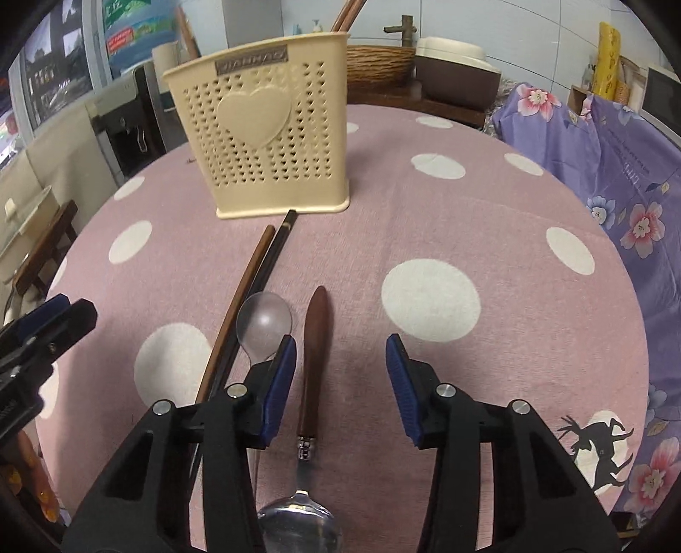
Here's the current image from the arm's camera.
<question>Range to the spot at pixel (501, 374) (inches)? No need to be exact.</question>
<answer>5 in.</answer>
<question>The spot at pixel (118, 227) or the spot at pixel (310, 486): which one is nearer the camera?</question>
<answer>The spot at pixel (310, 486).</answer>
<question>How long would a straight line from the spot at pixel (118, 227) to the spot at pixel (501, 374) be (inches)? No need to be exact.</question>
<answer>17 in.</answer>
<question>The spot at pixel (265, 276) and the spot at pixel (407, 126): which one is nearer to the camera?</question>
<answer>The spot at pixel (265, 276).</answer>
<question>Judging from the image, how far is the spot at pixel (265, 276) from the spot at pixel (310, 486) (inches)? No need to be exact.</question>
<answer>6 in.</answer>
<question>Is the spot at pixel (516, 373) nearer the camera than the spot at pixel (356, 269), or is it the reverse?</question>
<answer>The spot at pixel (516, 373).</answer>
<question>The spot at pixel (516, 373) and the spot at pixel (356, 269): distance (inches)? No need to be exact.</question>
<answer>5 in.</answer>
